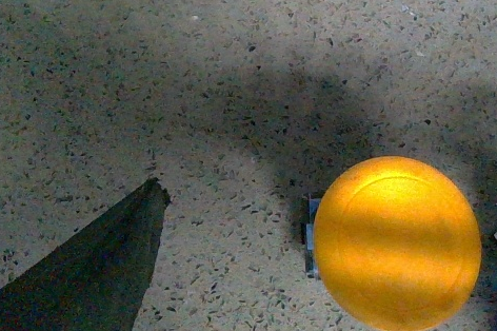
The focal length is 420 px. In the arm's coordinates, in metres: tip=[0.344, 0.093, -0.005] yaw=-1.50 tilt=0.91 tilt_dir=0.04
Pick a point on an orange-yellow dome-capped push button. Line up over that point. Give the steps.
Orange-yellow dome-capped push button: at (398, 244)
Going straight down, the gripper lands at: (329, 195)
Gap right in the image ≈ 0.012 m
Gap up in the image ≈ -0.012 m
Image right, in the arm's axes = (cos(yaw), sin(yaw)) = (cos(-1.50), sin(-1.50)) = (0.071, -0.997)
Image up, in the arm's axes = (-sin(yaw), cos(yaw)) = (0.997, 0.071)
Move = gap right × image right + gap up × image up = 0.012 × (0.071, -0.997) + (-0.012) × (0.997, 0.071) = (-0.011, -0.013) m
Target = tip + move = (0.344, 0.093) + (-0.011, -0.013) = (0.333, 0.080) m
Distance to move = √((-0.011)² + (-0.013)²) = 0.017 m
Lined up to begin with (within 0.02 m)? 0.017 < 0.02, so yes
